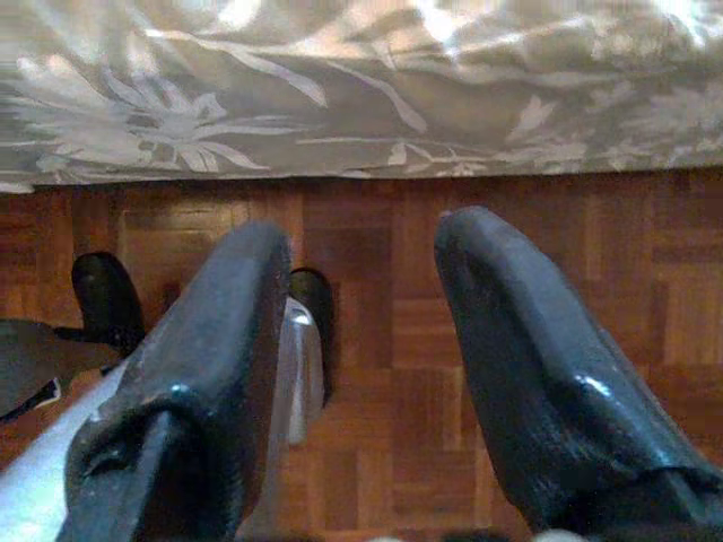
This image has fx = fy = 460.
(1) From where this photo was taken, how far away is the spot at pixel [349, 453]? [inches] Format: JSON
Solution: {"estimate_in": 27.6}
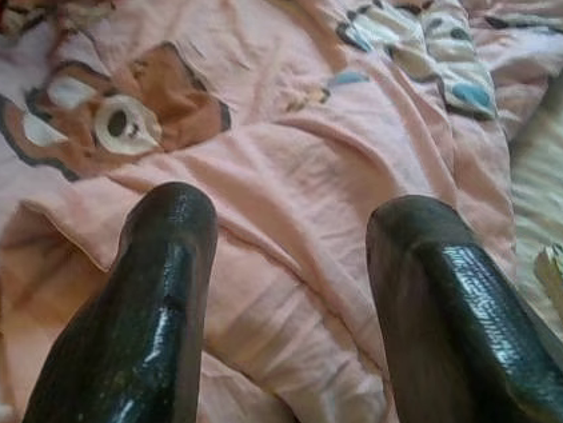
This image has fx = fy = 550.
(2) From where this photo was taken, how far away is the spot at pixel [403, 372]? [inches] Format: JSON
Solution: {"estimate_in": 3.4}
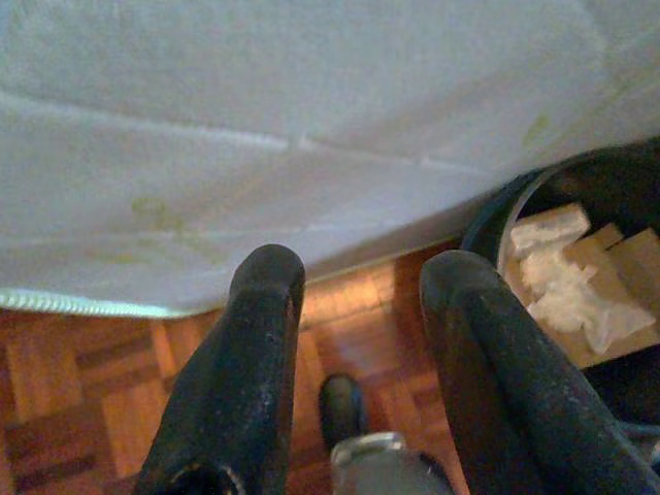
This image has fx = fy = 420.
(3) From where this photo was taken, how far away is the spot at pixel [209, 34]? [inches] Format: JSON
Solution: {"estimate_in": 4.4}
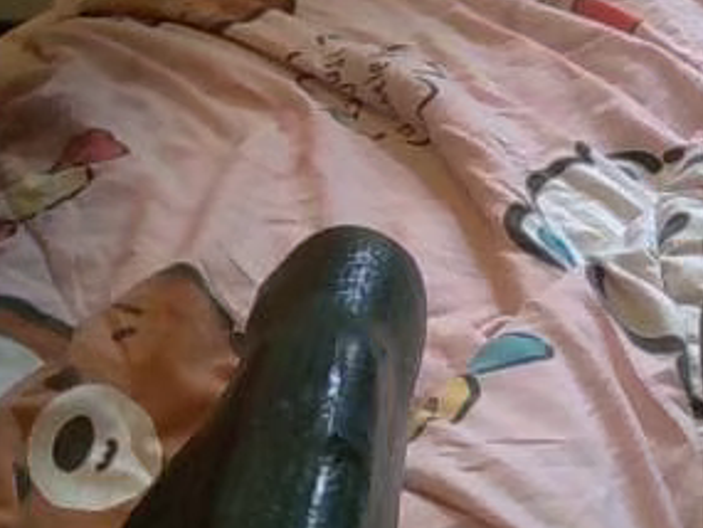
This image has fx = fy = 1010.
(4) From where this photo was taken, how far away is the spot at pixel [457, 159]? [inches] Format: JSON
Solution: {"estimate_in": 17.1}
